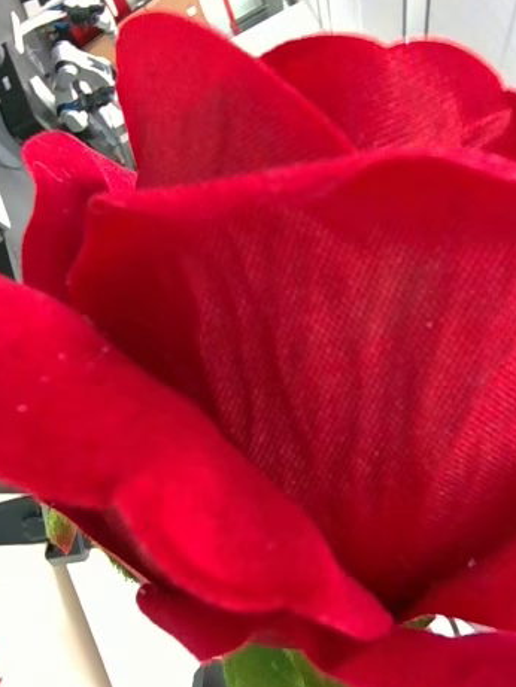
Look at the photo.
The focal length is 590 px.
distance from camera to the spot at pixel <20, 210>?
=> around 118.2 inches
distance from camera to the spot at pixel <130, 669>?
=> around 22.5 inches
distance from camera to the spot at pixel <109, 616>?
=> around 23.1 inches
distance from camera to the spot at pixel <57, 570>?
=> around 22.0 inches
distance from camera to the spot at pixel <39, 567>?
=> around 21.1 inches
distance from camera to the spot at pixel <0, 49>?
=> around 113.3 inches
